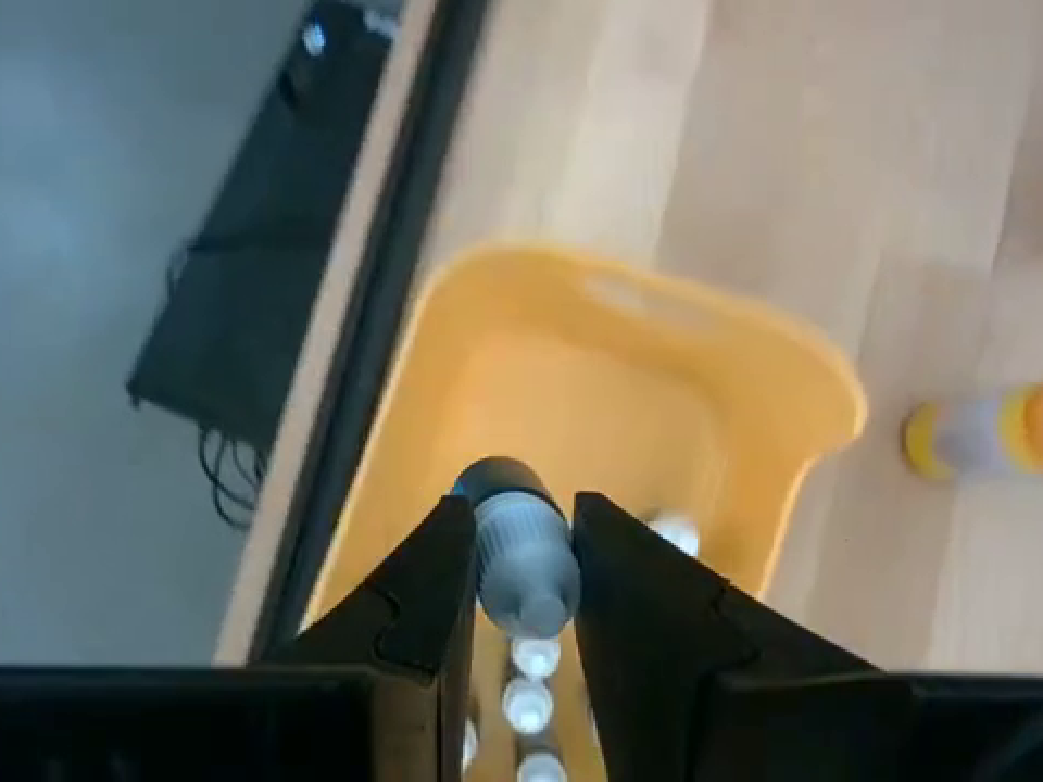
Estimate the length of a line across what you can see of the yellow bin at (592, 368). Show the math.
Actual span: about 15.1 cm
Opposite edges: (370, 435), (863, 406)
Span in the image = sqrt((863 - 370)^2 + (435 - 406)^2) = 494 px
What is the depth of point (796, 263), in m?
0.300
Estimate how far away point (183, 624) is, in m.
1.091
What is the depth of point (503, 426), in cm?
29.1
